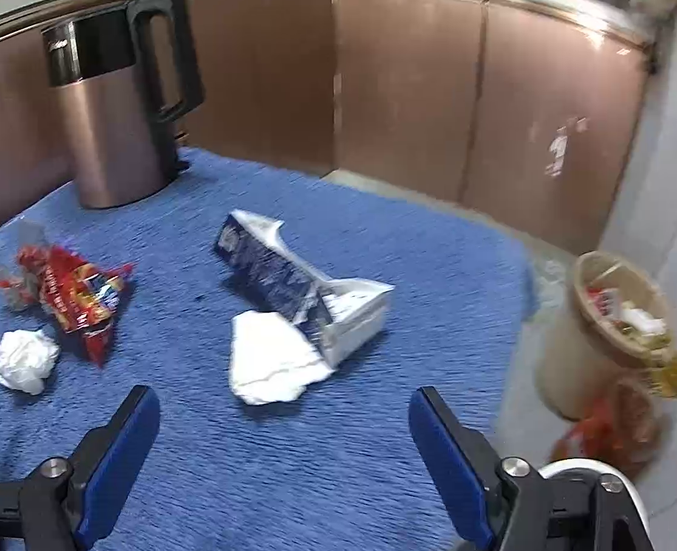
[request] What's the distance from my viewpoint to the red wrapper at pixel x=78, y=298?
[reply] 21.5 cm
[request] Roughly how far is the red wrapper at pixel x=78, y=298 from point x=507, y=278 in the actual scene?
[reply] 33.8 cm
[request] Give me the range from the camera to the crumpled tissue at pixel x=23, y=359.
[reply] 18.3 cm
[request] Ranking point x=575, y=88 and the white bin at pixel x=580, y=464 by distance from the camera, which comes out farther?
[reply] Point x=575, y=88
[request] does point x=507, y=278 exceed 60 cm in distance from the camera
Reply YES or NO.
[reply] NO
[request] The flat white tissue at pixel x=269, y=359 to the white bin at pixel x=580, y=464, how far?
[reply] 42.3 cm
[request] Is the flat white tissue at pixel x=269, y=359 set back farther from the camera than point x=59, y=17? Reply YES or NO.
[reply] NO
